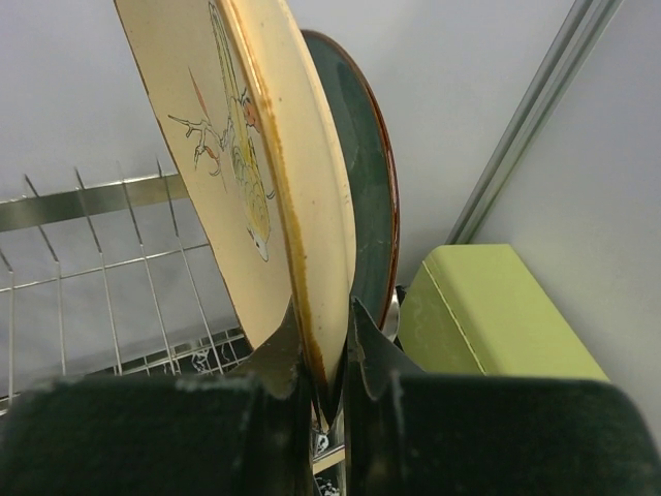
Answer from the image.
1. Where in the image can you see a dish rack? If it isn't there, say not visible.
(94, 199)
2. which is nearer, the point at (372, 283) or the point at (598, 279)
The point at (372, 283)
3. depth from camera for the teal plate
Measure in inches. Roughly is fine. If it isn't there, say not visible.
7 inches
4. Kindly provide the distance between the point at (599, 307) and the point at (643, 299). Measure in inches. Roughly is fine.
2 inches
